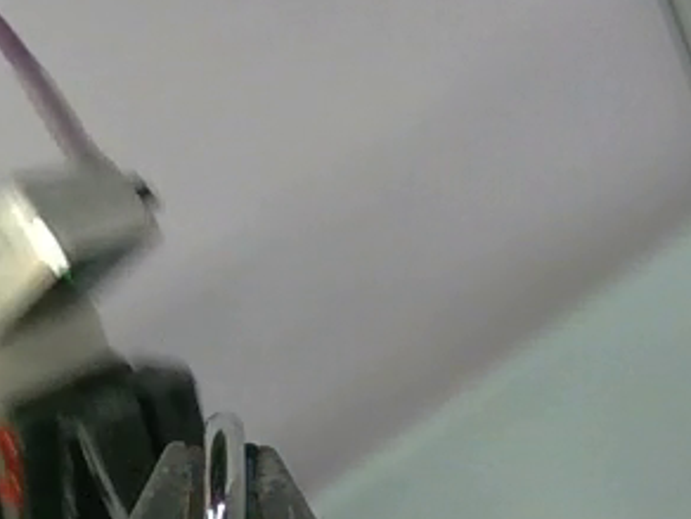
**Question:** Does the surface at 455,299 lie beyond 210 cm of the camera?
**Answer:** No

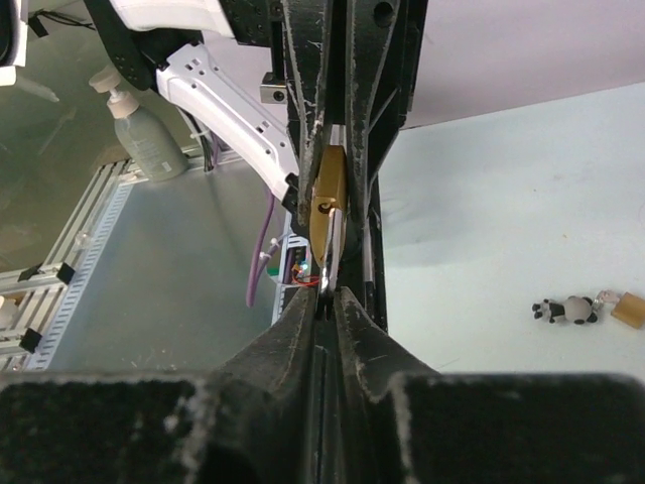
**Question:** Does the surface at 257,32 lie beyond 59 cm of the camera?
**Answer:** No

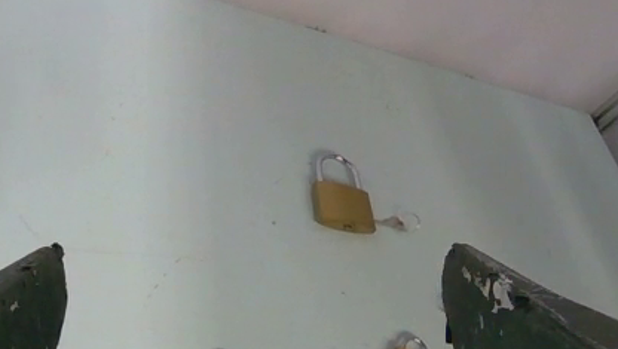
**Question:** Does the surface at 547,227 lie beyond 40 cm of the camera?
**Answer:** Yes

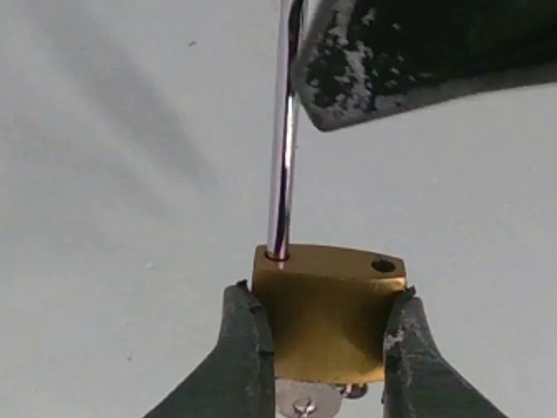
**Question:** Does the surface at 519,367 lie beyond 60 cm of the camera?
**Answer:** No

